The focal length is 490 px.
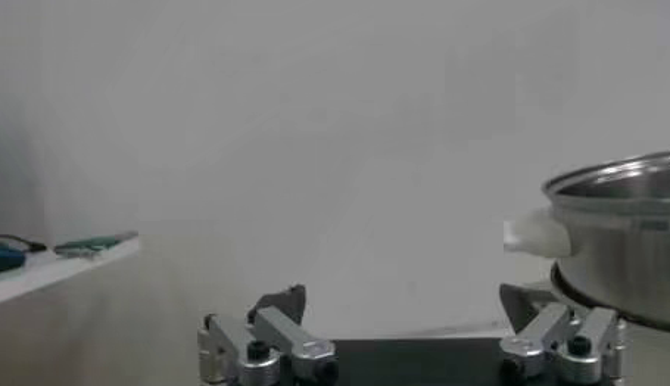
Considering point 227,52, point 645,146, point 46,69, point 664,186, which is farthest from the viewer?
point 46,69

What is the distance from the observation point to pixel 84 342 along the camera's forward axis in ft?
2.65

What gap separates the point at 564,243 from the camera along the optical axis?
32.1 cm

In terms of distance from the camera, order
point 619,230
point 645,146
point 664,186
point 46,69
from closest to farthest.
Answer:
point 619,230 < point 664,186 < point 645,146 < point 46,69

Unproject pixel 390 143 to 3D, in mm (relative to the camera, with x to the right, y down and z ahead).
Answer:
(79, -68, 666)

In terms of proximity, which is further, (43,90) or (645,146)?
(43,90)

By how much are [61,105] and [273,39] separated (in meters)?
0.35

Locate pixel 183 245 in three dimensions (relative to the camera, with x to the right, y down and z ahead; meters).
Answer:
(-0.227, 0.078, 0.755)

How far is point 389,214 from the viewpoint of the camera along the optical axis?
2.227 feet

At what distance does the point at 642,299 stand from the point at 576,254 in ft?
0.19

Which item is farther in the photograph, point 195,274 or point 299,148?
point 195,274

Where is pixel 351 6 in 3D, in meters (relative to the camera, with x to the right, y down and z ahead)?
(0.023, -0.256, 0.658)

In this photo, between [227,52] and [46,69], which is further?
[46,69]

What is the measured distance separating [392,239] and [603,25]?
1.298 ft

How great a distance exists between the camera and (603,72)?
591 millimetres

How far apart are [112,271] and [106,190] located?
126 millimetres

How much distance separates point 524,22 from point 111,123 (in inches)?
24.28

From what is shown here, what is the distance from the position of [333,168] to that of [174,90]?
0.27 m

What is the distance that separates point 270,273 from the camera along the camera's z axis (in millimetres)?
728

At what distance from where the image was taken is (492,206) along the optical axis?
2.116 feet

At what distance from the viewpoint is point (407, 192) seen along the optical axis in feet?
2.20

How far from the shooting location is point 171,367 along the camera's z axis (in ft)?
2.56

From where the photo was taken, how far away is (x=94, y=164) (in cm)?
77.3
